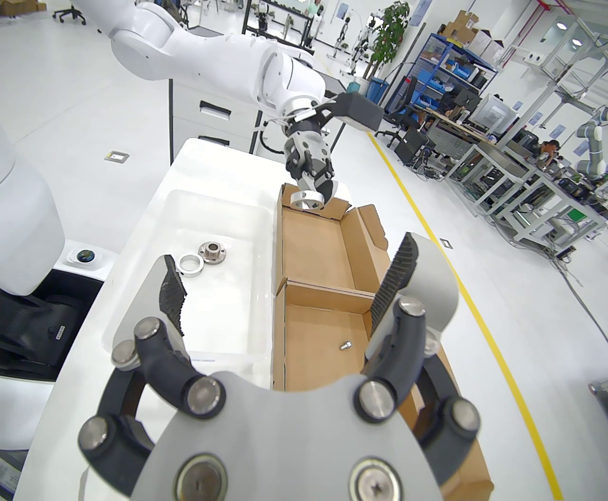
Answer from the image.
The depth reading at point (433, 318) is 8.0 centimetres.
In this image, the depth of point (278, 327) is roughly 38.3 centimetres.
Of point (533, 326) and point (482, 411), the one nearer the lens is point (482, 411).
